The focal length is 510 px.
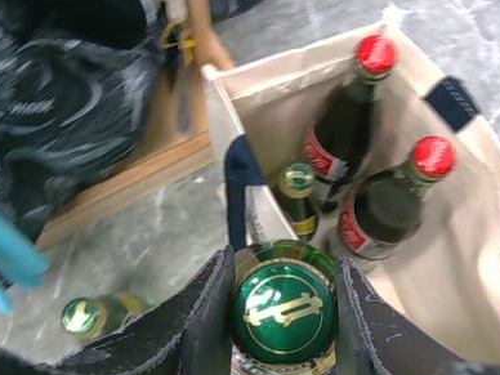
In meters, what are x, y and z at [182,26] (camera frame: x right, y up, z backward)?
(-0.068, 0.164, -0.533)

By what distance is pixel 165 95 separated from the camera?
0.606 meters

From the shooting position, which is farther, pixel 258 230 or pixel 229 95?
pixel 229 95

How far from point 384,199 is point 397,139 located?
99 mm

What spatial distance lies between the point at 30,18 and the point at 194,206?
33.4 centimetres

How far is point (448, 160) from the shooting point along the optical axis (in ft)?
0.987

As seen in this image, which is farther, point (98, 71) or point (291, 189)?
point (291, 189)

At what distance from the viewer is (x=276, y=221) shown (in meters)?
0.304

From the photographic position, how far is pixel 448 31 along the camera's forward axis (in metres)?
0.678

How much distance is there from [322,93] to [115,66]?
16.6cm

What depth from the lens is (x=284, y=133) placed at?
0.474 metres

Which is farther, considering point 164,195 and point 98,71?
point 164,195

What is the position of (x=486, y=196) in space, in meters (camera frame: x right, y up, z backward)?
(0.177, -0.007, -0.360)

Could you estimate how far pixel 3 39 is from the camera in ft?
0.826

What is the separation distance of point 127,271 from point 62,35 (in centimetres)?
33.1

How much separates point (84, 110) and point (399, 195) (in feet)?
0.731

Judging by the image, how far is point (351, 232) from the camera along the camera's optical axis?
1.380ft

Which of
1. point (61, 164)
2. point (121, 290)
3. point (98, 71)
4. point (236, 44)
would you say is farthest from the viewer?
point (236, 44)

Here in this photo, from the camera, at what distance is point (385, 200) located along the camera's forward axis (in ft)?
1.215

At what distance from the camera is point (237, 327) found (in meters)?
0.090

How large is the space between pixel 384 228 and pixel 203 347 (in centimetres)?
31.8

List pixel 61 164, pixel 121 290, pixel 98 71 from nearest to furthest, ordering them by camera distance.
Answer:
pixel 98 71
pixel 61 164
pixel 121 290

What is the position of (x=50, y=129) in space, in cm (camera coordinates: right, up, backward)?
(-12.0, 3.5, -32.3)
